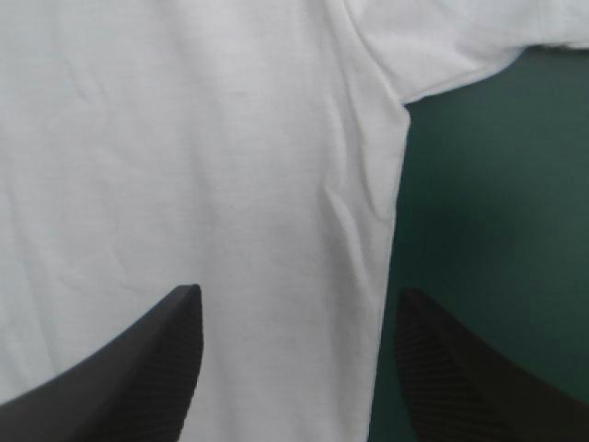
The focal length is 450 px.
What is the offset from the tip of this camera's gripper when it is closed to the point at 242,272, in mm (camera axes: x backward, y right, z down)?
(-56, -21, -4)

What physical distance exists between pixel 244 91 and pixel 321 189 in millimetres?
45

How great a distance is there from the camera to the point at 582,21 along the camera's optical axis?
0.136 m

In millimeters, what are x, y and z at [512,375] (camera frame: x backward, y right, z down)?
(-79, 38, 30)

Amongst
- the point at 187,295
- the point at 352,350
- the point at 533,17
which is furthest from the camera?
the point at 352,350

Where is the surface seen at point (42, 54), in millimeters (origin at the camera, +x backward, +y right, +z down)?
(-180, -98, -57)

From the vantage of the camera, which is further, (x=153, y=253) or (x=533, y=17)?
(x=153, y=253)

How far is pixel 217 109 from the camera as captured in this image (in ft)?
0.550

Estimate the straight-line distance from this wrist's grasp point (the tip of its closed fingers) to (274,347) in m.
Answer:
0.065

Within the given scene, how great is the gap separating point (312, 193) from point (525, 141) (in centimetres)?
7.1

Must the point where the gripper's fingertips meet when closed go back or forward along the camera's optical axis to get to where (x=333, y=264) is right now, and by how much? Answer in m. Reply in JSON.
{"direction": "forward", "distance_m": 0.046}

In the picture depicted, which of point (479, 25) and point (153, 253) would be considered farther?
point (153, 253)

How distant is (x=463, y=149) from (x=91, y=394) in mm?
127

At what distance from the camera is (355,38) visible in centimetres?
15.1

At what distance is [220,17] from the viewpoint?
161 millimetres

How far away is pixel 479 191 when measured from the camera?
0.497ft

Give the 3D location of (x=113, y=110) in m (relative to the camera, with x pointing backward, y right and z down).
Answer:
(-0.177, -0.070, -0.034)

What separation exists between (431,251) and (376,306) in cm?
2.8

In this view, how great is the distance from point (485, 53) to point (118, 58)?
0.130 m

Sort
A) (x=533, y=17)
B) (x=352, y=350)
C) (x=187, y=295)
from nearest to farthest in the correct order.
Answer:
1. (x=187, y=295)
2. (x=533, y=17)
3. (x=352, y=350)

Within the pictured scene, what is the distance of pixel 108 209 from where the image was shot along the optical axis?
186 millimetres

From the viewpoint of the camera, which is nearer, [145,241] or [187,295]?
[187,295]

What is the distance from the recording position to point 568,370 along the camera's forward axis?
0.510 ft

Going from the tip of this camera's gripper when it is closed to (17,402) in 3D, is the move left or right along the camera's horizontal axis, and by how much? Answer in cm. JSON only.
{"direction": "left", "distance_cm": 4.2}

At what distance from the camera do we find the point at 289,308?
0.176 meters

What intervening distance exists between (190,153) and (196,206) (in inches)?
0.82

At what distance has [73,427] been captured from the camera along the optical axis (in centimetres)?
6.1
